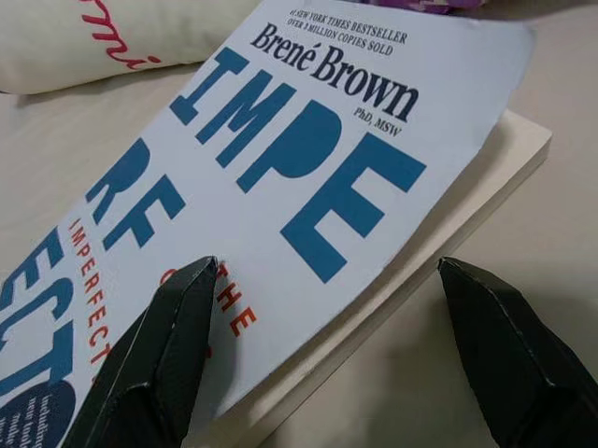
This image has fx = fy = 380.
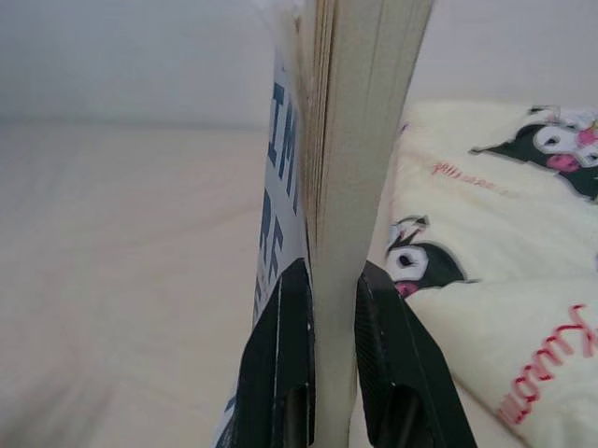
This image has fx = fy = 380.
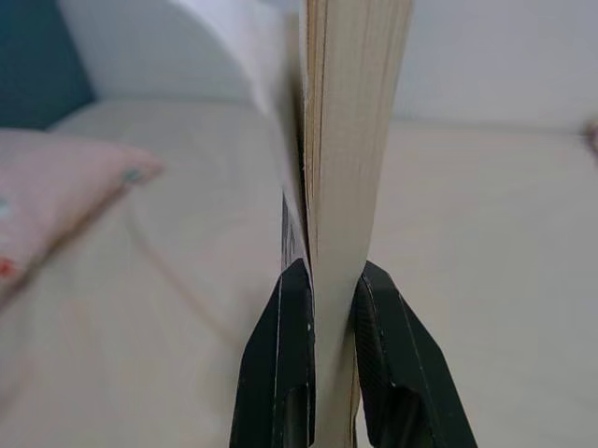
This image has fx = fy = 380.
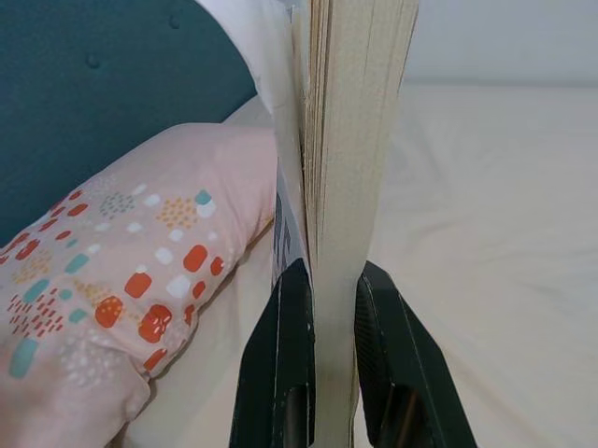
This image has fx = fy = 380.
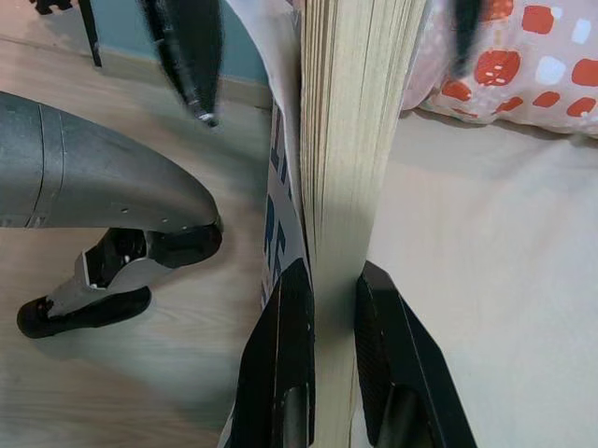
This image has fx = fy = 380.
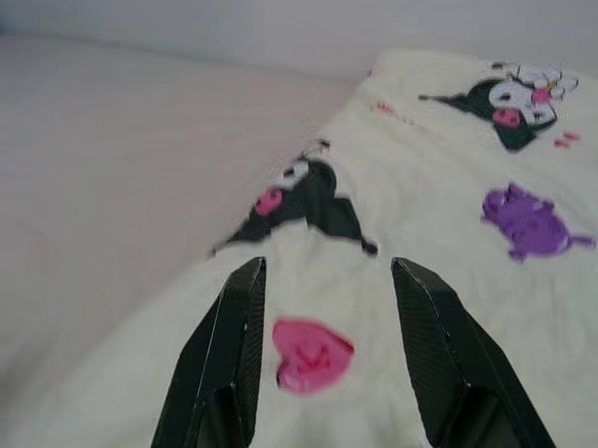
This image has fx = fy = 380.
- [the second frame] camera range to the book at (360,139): 73 millimetres.
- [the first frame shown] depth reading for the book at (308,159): 120 millimetres.
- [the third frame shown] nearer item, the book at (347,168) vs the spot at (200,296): The book at (347,168).
